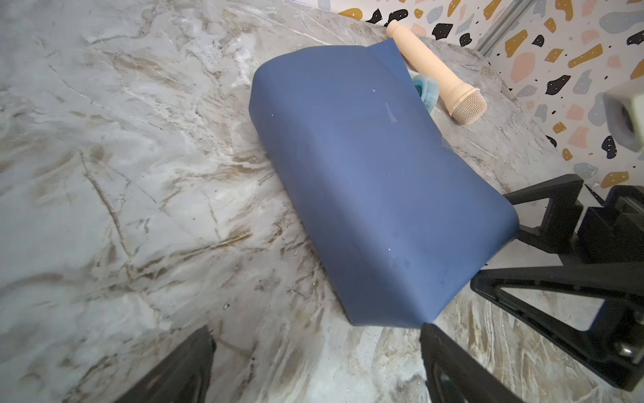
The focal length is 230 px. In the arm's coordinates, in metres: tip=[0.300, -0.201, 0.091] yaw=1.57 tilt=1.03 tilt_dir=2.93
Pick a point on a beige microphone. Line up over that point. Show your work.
Beige microphone: at (466, 105)
Spot straight below the gripper: (278, 348)
Error right in the image ≈ 0.268 m
Error up in the image ≈ 0.313 m
Image right, in the arm's axes = (cos(yaw), sin(yaw)) = (cos(1.57), sin(1.57)) = (0.001, 1.000)
Image up, in the arm's axes = (-sin(yaw), cos(yaw)) = (-1.000, 0.001)
Move = error right × image right + error up × image up = 0.268 × (0.001, 1.000) + 0.313 × (-1.000, 0.001) = (-0.313, 0.268) m
New position = tip + move = (0.300, -0.201) + (-0.313, 0.268) = (-0.013, 0.067) m
Length of the move = √((-0.313)² + 0.268²) = 0.412 m
Lined up before the move (within 0.02 m)? 0.412 ≥ 0.02, so no
